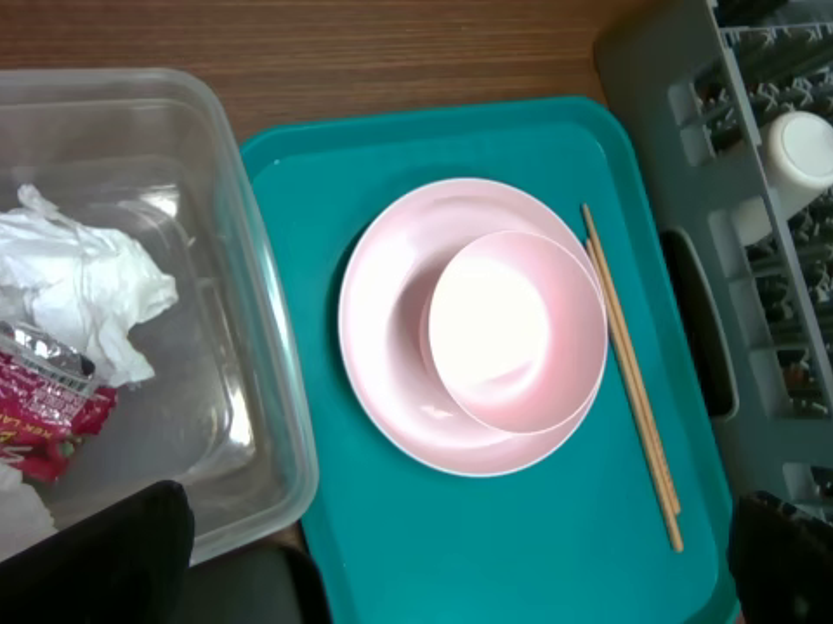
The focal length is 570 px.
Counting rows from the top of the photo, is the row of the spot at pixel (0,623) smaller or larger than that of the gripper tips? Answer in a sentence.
The row number is larger for the spot at pixel (0,623).
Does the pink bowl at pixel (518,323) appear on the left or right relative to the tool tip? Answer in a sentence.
To reach the pink bowl at pixel (518,323), the hand has to go right.
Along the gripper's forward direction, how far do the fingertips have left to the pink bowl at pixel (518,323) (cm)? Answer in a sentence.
To be level with the pink bowl at pixel (518,323), the gripper must still advance 26.6 cm.
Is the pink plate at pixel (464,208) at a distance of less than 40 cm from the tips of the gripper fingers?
yes
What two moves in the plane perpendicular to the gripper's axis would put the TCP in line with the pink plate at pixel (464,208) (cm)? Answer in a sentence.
To line the gripper up with the pink plate at pixel (464,208) in its own frame, it should move 0.1 cm right and 2.8 cm down.
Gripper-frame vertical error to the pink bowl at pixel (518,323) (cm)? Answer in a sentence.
For the arm to point straight at the pink bowl at pixel (518,323), its up/down shift in the gripper's frame is 10.0 cm down.
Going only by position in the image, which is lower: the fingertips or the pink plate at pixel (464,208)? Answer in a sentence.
The fingertips are lower in the image.
